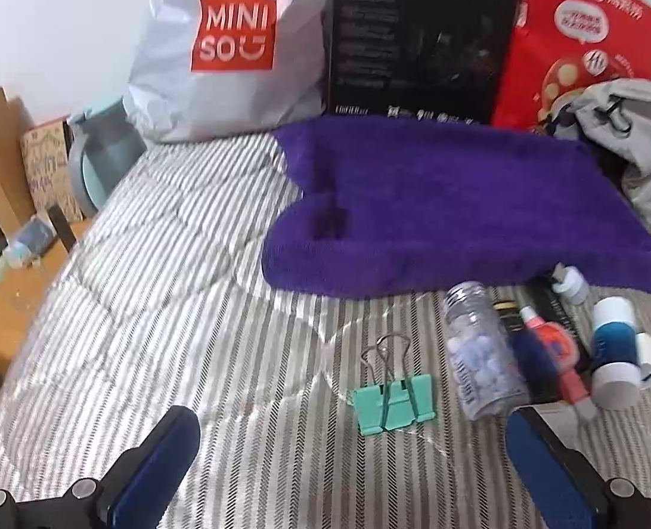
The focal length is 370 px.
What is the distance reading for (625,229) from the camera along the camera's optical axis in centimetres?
28.4

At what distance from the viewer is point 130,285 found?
25.8 cm

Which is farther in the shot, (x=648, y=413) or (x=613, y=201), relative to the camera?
(x=613, y=201)

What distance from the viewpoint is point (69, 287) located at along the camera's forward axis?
0.845 feet

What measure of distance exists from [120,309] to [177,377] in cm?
8.2

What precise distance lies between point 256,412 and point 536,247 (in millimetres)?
214

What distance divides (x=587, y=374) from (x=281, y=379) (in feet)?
0.668

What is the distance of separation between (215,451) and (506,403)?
0.519 feet

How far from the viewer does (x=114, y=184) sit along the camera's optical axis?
0.442 m

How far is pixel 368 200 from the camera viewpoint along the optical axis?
0.315 metres

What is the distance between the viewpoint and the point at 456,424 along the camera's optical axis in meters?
0.179

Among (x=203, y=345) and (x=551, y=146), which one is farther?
(x=551, y=146)

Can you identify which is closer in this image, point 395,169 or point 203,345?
point 203,345

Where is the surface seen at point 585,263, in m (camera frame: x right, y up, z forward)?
(0.201, 0.006, 0.233)

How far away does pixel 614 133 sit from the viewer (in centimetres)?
30.1

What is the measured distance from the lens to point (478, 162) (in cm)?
37.4

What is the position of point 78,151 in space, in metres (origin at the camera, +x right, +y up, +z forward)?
(-0.318, 0.154, 0.378)

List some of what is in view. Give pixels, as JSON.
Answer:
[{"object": "wire-handled binder clip", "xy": [395, 398]}]
